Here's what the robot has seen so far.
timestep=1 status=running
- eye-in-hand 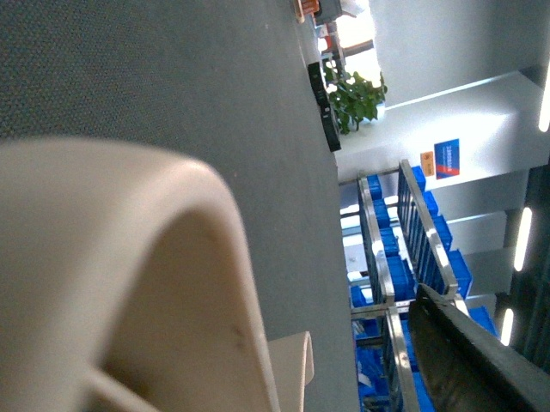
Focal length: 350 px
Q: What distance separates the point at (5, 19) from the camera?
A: I'd estimate 122 mm.
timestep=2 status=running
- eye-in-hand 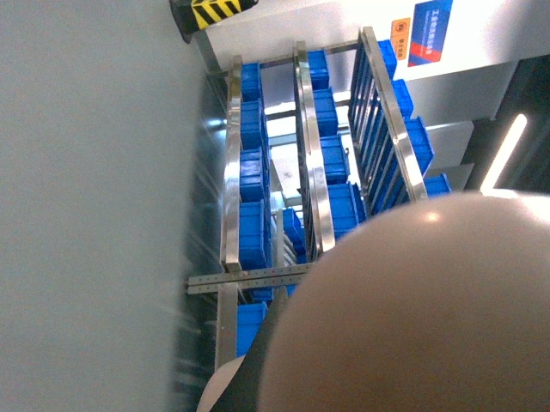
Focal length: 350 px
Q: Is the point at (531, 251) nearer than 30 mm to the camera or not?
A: No
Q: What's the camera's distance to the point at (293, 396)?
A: That's 65 mm.
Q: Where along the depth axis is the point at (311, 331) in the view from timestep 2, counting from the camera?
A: Approximately 68 mm.
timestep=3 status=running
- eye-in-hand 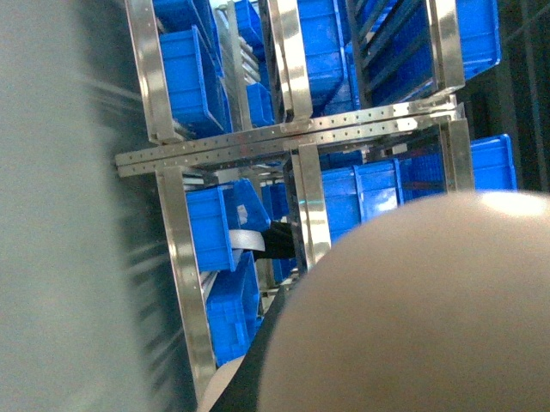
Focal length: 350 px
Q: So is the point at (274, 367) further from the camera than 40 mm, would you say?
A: Yes
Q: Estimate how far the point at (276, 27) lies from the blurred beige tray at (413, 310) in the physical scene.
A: Somewhere around 1425 mm.
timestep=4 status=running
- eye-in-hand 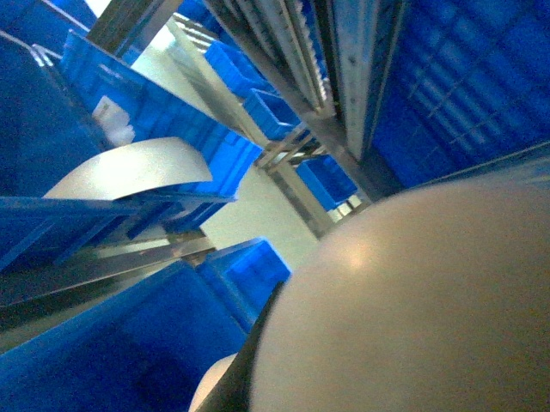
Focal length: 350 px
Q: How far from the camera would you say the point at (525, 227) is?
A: 61 mm, roughly.
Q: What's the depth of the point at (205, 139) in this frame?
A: Maybe 697 mm.
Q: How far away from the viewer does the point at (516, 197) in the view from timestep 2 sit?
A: About 79 mm.
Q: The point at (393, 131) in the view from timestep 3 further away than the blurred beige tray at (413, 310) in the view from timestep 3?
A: Yes
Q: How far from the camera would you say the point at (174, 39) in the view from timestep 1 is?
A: 238 mm from the camera.
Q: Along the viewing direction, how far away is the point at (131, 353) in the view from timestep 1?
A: 98 mm from the camera.
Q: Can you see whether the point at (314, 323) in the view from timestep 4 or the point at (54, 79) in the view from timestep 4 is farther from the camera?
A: The point at (54, 79) in the view from timestep 4 is the more distant one.
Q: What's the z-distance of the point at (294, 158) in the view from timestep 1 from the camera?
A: Looks like 590 mm.
